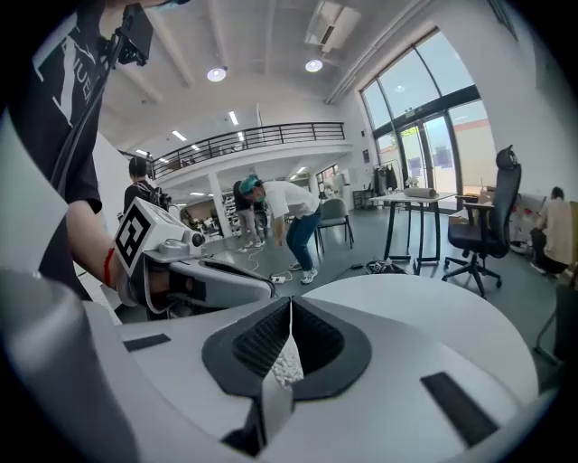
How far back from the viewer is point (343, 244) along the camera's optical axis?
220.9cm

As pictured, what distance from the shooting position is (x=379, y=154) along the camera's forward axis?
3860 millimetres

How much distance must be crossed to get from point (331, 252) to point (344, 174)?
176.04 inches

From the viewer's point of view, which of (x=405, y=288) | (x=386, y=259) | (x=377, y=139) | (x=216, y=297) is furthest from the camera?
(x=377, y=139)

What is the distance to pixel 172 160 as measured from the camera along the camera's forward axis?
3.88 m

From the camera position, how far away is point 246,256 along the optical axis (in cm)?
259.4

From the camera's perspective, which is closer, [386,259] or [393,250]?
[386,259]

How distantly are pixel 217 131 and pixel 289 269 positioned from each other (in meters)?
5.69

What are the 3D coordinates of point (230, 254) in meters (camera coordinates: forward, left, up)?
(2.818, 1.321, -0.523)

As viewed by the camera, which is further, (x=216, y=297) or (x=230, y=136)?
(x=230, y=136)

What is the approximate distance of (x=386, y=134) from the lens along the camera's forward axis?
3.29 m

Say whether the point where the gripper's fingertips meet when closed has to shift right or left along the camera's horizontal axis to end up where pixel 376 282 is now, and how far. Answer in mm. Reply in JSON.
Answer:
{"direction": "right", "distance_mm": 221}

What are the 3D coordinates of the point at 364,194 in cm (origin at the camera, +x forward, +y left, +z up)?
(453.9, -265.9, 130.0)

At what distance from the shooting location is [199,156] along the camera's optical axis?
413.0 centimetres

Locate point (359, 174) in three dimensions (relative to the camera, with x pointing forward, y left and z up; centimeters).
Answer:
(474.0, -265.4, 218.7)

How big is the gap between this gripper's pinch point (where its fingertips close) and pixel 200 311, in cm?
8.7

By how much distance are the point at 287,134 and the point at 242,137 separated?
1.71m

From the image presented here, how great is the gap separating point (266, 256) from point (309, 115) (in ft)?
18.42

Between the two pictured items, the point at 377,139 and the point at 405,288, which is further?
the point at 377,139

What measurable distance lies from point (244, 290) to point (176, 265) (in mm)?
68

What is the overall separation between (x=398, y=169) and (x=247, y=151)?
491.4cm

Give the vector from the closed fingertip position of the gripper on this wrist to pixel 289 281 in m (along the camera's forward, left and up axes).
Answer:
(1.446, 0.014, -0.549)

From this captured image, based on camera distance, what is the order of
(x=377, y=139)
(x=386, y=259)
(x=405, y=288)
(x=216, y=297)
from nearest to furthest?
1. (x=216, y=297)
2. (x=405, y=288)
3. (x=386, y=259)
4. (x=377, y=139)

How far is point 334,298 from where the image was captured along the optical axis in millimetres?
291

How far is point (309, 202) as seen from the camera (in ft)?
4.32

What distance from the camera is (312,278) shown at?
1.49 metres

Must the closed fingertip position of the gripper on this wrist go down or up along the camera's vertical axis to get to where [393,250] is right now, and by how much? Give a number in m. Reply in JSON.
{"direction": "down", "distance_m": 0.229}
